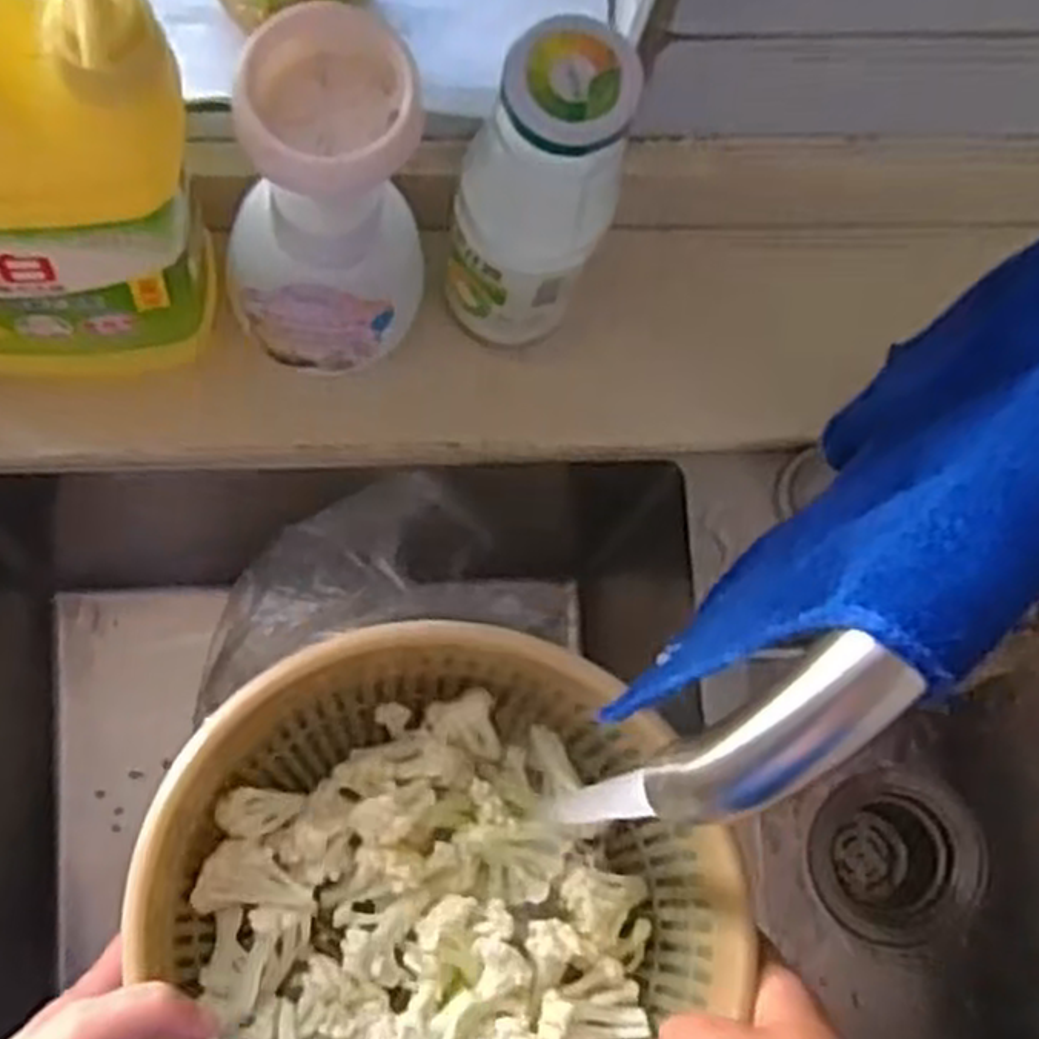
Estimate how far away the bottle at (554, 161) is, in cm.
48.7
